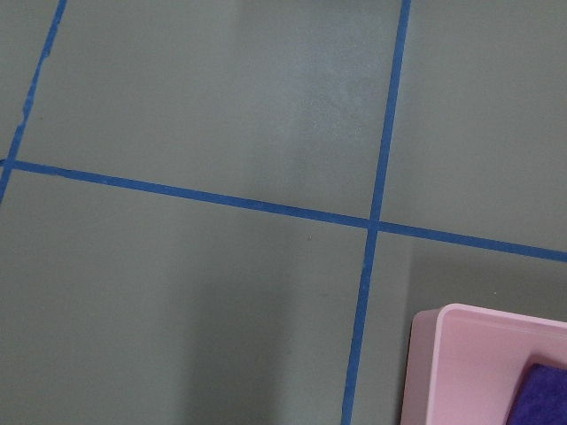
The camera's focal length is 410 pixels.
> What's the 3D distance the point at (405, 347) to the point at (361, 104)? No need to be exact.
26 centimetres
> Guess how far the point at (361, 104) is from the lens. No need to be exact.
45 centimetres
> Given 80 centimetres, is the point at (533, 74) nearer the camera than that?
yes
> Tell me the distance from the viewpoint to the point at (405, 347). No need to be exact.
40 centimetres
> Could you estimate how far the point at (150, 189) is from the camera? No need to be exact.
44 centimetres
> Are the camera and the point at (71, 24) separated by more than 80 centimetres?
no
> Depth estimate for the point at (436, 126), please. No need to be exact.
44 centimetres
